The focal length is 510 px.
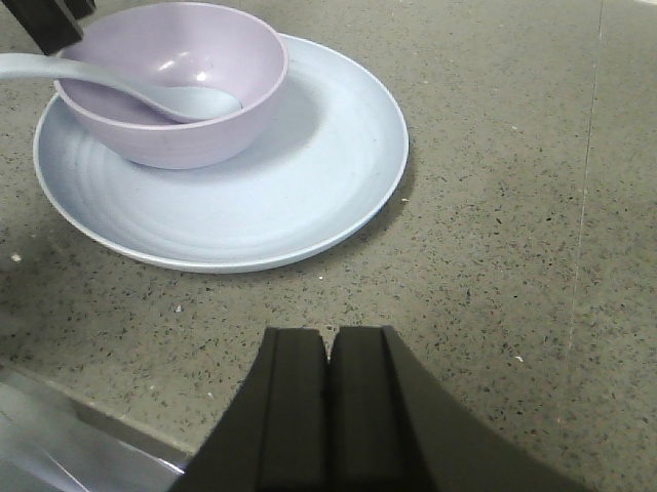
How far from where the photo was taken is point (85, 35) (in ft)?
1.031

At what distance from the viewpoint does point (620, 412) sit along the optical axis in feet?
0.810

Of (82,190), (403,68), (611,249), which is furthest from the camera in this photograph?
(403,68)

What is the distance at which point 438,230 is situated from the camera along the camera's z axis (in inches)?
12.21

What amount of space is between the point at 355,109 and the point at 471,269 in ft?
0.465

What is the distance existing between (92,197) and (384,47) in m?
0.278

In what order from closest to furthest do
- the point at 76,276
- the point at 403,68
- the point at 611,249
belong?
the point at 76,276
the point at 611,249
the point at 403,68

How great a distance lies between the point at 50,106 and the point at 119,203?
0.257ft

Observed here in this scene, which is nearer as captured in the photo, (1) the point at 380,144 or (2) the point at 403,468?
(2) the point at 403,468

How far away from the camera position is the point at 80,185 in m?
0.293

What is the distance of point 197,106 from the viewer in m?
0.351

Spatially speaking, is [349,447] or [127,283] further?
[127,283]

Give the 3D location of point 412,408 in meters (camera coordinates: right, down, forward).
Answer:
(0.013, 0.028, 0.079)

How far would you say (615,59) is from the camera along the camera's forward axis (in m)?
0.467

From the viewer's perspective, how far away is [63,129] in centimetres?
31.0

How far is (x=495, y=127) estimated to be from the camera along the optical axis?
0.382 m

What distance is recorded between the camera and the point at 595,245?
314mm

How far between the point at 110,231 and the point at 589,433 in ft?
0.844

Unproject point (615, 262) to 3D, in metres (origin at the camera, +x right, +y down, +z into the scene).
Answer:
(0.171, 0.020, 0.307)

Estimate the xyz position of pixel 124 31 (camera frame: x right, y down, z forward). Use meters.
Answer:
(-0.132, -0.128, 0.332)

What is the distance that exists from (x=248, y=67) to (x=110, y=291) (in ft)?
0.580

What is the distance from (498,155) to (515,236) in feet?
0.246
